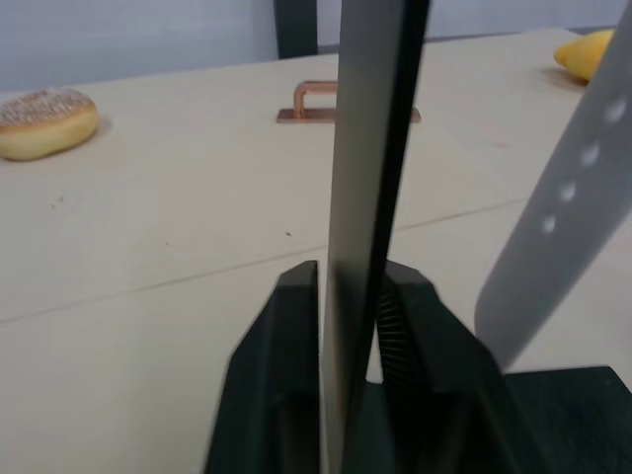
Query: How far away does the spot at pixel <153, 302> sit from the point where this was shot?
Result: 7.7 inches
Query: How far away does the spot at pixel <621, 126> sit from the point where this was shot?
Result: 3.0 inches
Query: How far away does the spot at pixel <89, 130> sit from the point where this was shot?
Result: 13.7 inches
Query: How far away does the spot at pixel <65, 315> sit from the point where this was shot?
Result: 7.5 inches
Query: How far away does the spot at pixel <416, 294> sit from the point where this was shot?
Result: 2.9 inches
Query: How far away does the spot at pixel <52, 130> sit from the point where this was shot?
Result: 13.1 inches
